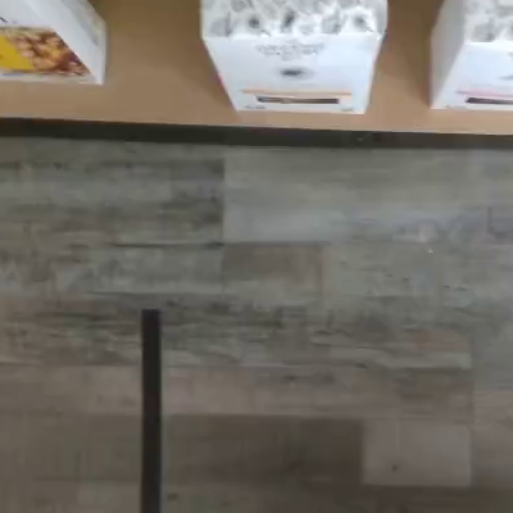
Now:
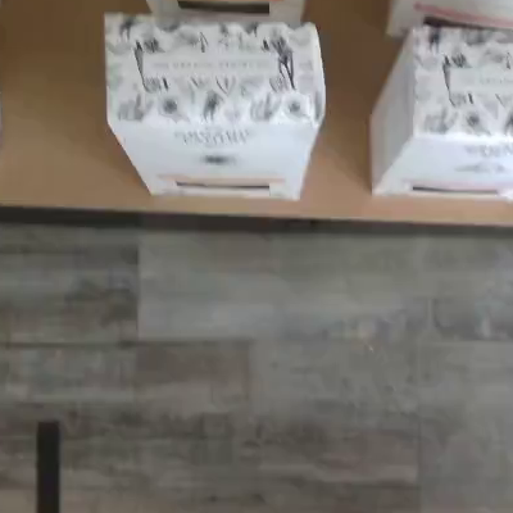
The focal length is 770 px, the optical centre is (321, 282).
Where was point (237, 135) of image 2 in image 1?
[310, 47]
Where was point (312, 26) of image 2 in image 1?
out of view
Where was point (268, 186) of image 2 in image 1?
[337, 100]
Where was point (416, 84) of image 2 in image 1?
out of view
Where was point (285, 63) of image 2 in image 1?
out of view
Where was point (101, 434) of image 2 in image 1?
[195, 321]
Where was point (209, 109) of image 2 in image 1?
[287, 24]
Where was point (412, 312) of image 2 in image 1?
[468, 218]
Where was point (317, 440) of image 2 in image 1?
[380, 331]
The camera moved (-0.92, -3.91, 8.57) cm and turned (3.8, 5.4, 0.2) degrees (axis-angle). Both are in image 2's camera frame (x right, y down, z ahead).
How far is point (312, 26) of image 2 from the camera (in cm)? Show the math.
Match in image 1: out of view, so can't triangulate
Depth by eye ≈ 44.5 cm
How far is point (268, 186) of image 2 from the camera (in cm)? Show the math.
Match in image 1: (337, 100)
Lens distortion: small
With the camera's turn undone = (337, 100) rotated by (-3.8, -5.4, -0.2) degrees = (264, 153)
Shift in y = 153 - 186 = -33 px
Pixels from centre = 153 - 282 = -129 px
Depth = (focal length × move down - pixels from centre × move ahead) / shift = (770 × (-3.91) - (-129) × 8.57) / (-33) = (-3010.7 - (-1105.53)) / (-33) = -1905.17 / (-33) = 57.7 cm
